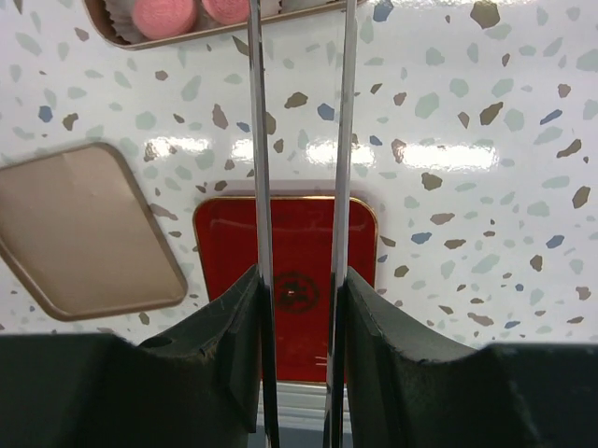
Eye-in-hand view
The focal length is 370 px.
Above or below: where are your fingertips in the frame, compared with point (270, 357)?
In the frame, the fingertips are above point (270, 357).
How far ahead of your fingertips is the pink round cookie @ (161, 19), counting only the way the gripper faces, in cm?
Close to 18.3 cm.
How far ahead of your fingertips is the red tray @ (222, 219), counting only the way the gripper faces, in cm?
Close to 15.0 cm.
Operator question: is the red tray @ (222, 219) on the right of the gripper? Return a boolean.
false
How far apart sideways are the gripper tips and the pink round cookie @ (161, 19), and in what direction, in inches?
3.8 in left or so.
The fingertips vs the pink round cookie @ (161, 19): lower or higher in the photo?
In the photo, the fingertips appear lower than the pink round cookie @ (161, 19).
